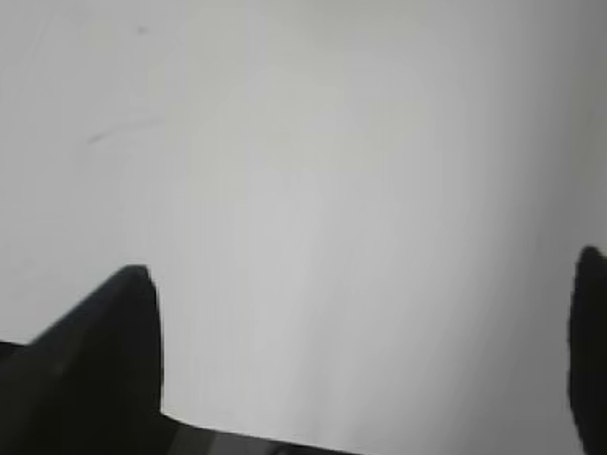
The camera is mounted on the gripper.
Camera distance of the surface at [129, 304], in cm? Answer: About 10.8 centimeters.
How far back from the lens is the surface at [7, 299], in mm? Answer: About 337 millimeters.
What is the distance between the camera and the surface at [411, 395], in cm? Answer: About 33.6 centimeters.
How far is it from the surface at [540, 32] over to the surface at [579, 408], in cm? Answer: About 19.6 centimeters.
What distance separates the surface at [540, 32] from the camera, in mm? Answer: About 280 millimeters.
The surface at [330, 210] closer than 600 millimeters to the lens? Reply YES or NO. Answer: YES.
